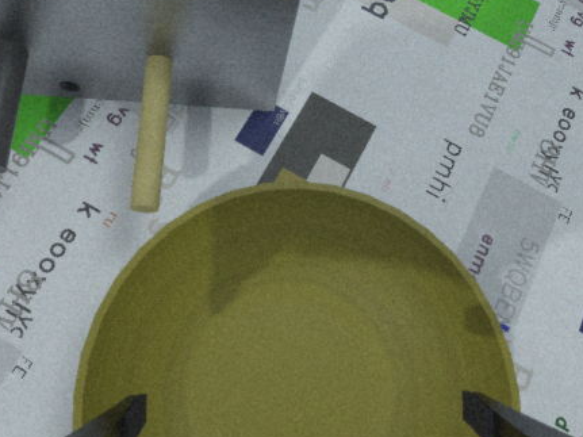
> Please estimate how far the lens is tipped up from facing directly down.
17 degrees
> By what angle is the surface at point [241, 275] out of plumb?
59 degrees
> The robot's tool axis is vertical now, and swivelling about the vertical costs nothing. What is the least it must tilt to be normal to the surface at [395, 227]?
63 degrees
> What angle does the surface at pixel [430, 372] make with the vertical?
53 degrees
